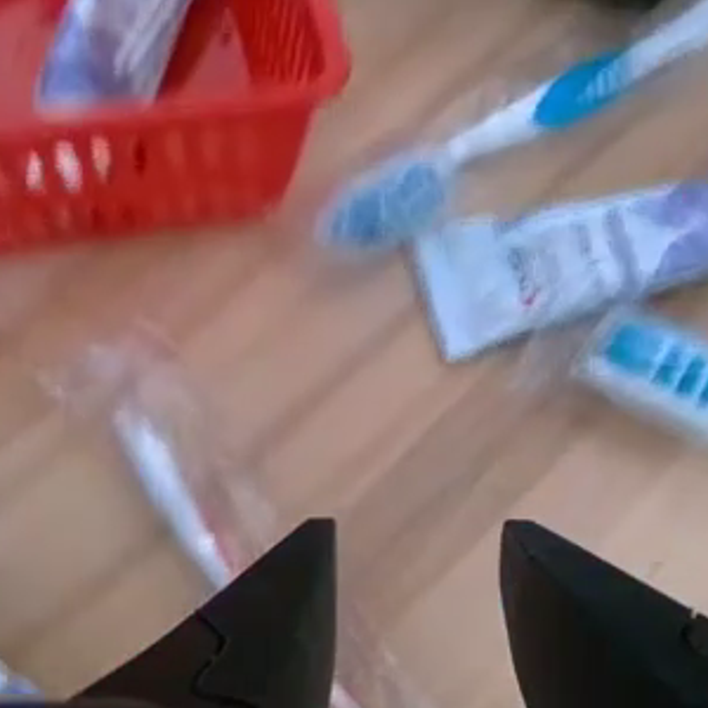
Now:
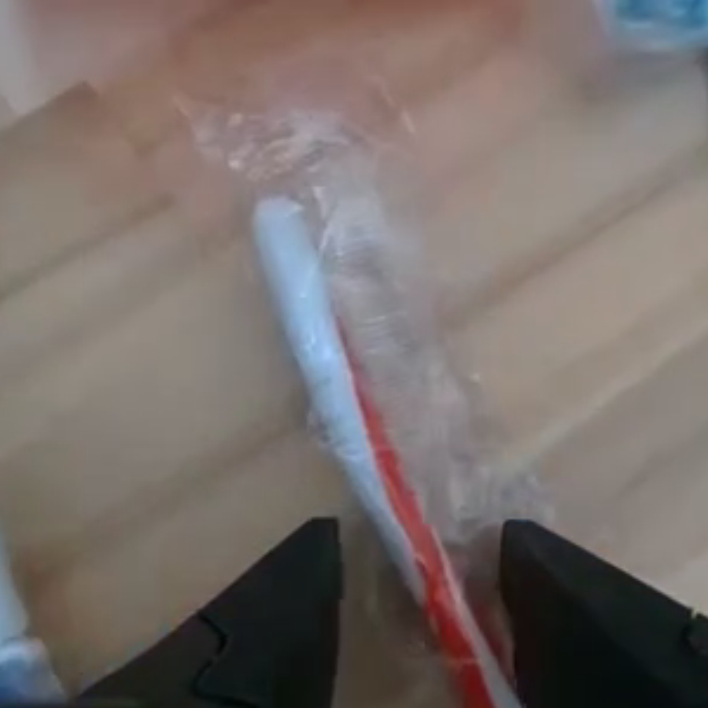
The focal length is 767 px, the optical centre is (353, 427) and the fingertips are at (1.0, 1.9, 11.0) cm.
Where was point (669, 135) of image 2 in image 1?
[387, 304]
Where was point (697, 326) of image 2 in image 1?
[421, 428]
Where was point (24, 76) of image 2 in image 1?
out of view
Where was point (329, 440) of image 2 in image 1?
[187, 542]
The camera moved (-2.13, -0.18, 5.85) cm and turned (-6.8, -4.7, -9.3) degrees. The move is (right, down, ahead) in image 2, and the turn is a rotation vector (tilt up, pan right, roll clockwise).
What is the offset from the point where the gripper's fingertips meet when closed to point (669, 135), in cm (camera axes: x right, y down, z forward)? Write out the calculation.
In image 1: (387, 304)
Lens distortion: small
Without the rotation = (387, 304) rotated by (6.8, 4.7, 9.3) degrees = (480, 220)
Shift in x = 480 - 669 = -189 px
Pixels from centre = 480 - 353 = 127 px
Depth = (focal length * move right - pixels from centre * move ahead) / shift = (767 * (-2.13) - 127 * 5.85) / (-189) = (-1633.71 - 742.95) / (-189) = -2376.66 / (-189) = 12.6 cm
Right of the camera = (x - centre x) * depth / focal length = (669 - 353) * 12.6 / 767 = 5.2 cm
Down from the camera = (y - centre y) * depth / focal length = (135 - 427) * 12.6 / 767 = -4.8 cm
Offset = (right, down, depth) - fingertips = (5.2, -4.8, 12.6) - (1.0, 1.9, 11.0) = (4.2, -6.7, 1.6) cm
Is that point where the fingertips would close? no
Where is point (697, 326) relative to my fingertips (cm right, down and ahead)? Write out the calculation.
In image 1: (421, 428)
Lens distortion: small
Without the rotation = (421, 428) rotated by (6.8, 4.7, 9.3) degrees = (492, 353)
Shift in x = 492 - 697 = -205 px
Pixels from centre = 492 - 353 = 139 px
Depth = (focal length * move right - pixels from centre * move ahead) / shift = (767 * (-2.13) - 139 * 5.85) / (-205) = (-1633.71 - 813.15) / (-205) = -2446.86 / (-205) = 11.9 cm
Right of the camera = (x - centre x) * depth / focal length = (697 - 353) * 11.9 / 767 = 5.3 cm
Down from the camera = (y - centre y) * depth / focal length = (326 - 427) * 11.9 / 767 = -1.6 cm
Offset = (right, down, depth) - fingertips = (5.3, -1.6, 11.9) - (1.0, 1.9, 11.0) = (4.3, -3.5, 0.9) cm
Is that point where the fingertips would close? no
